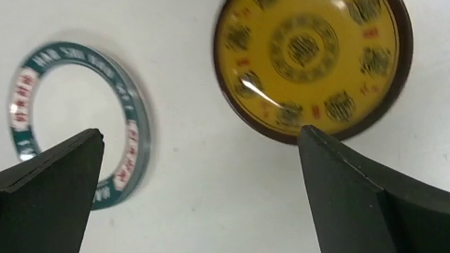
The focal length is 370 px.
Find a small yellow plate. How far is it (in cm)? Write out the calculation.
Position in the image: (314, 37)
Opposite edges: (214, 54), (412, 35)
Apparent size = √((412 - 214)² + (54 - 35)²) = 199 px
Real size ≈ 15.0 cm
Depth = focal length × real size / apparent size = 370 × 15.0 / 199 = 27.9 cm
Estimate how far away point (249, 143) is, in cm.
33.7
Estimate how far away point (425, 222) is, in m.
0.06
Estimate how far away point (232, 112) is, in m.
0.34
